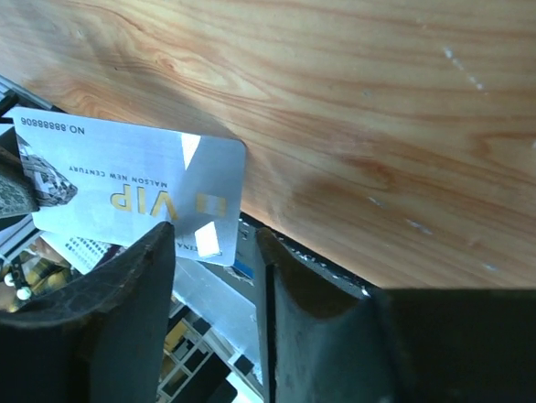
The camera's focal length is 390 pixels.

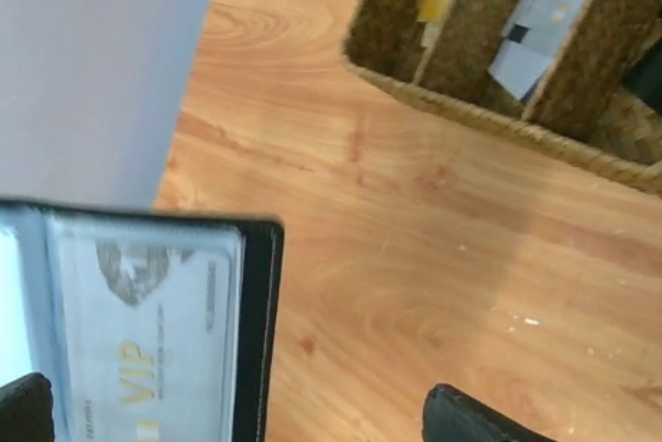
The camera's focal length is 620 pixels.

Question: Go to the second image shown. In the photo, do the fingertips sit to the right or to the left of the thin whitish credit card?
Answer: right

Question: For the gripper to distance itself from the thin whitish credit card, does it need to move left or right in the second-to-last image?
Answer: right

